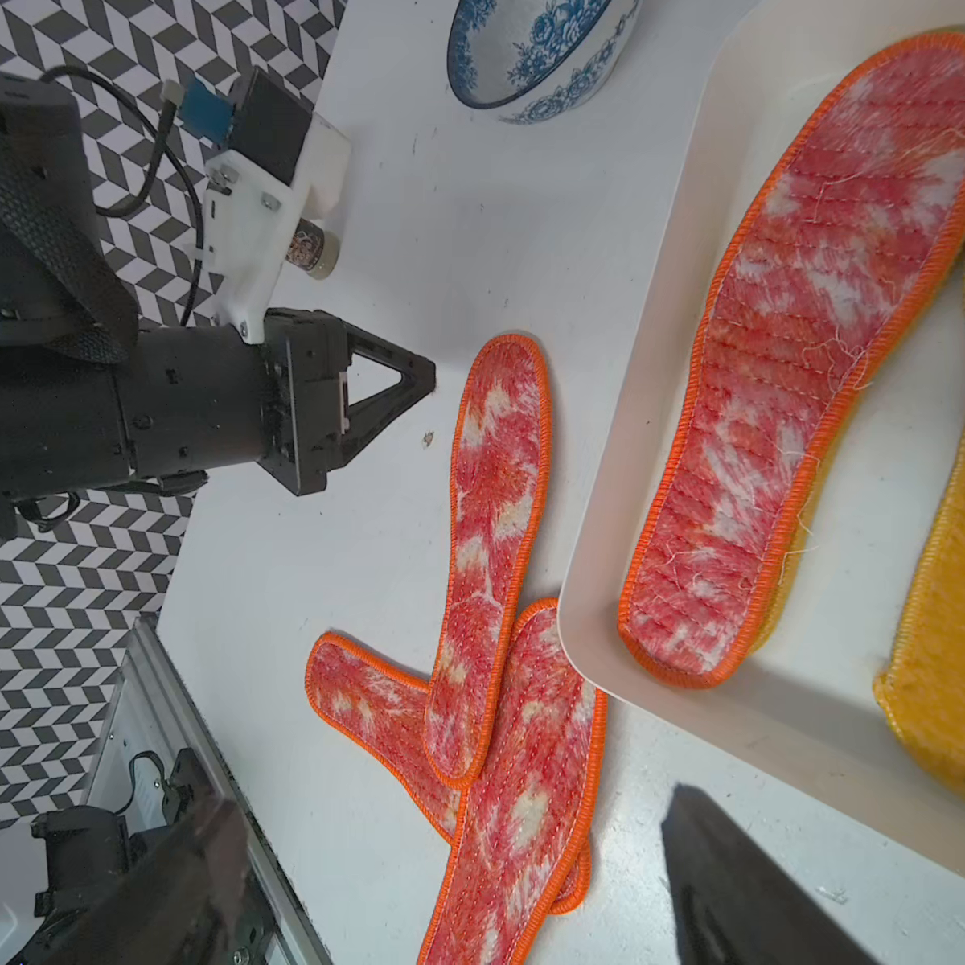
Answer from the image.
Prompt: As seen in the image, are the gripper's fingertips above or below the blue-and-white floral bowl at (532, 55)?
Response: below

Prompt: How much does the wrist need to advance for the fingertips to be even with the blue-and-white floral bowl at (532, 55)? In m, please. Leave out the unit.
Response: 0.347

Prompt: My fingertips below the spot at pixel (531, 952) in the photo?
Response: no

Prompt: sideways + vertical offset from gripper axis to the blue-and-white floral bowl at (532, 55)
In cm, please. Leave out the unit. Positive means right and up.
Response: (7.1, 17.0)

